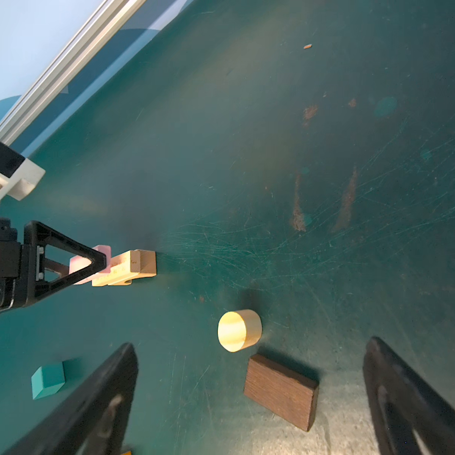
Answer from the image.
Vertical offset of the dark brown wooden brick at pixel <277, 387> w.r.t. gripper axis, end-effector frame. 13.0 cm down
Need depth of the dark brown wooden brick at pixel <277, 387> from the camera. 21.0 cm
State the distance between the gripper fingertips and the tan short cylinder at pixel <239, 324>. 13.6 cm
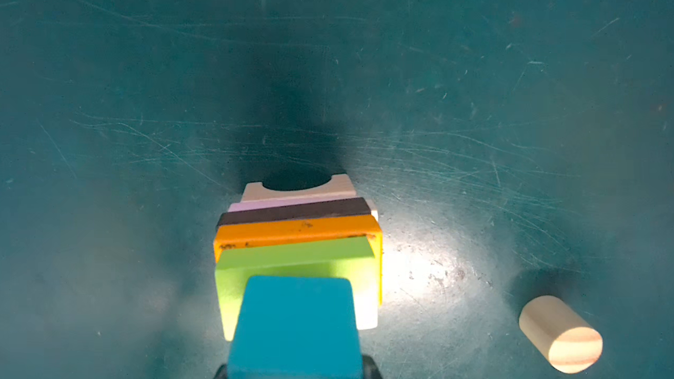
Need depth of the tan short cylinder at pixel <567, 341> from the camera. 20.4 cm
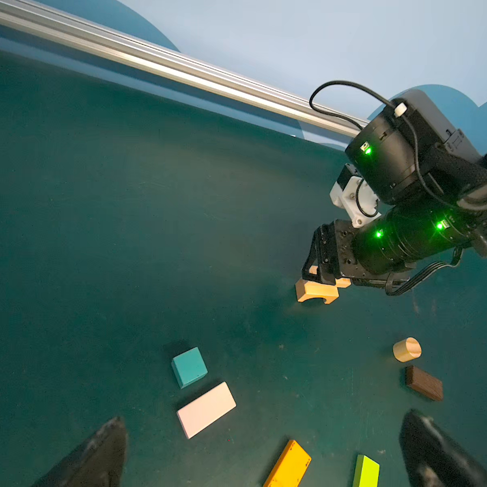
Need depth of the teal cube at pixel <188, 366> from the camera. 30.1 cm
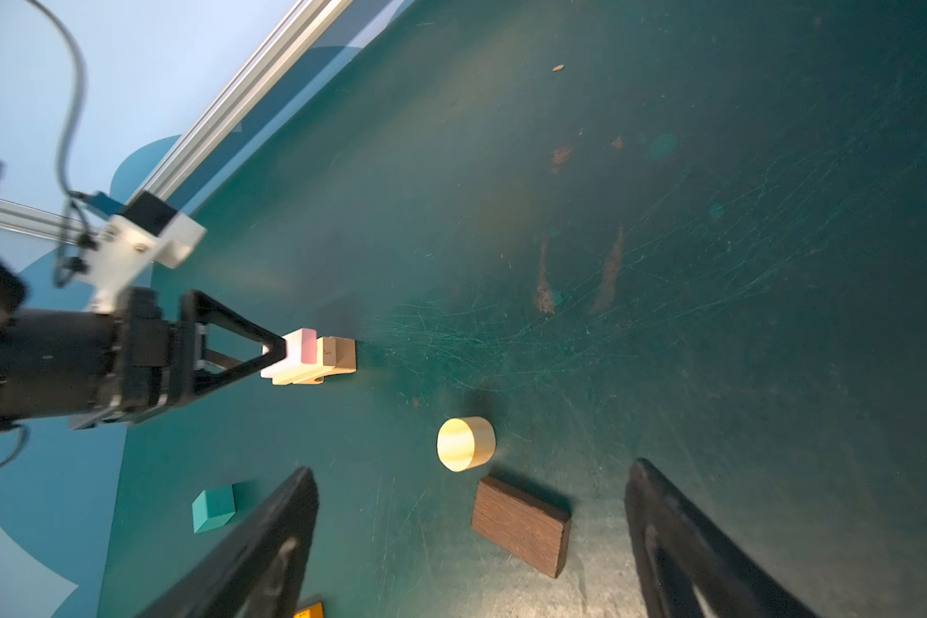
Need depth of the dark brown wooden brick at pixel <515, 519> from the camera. 21.6 cm
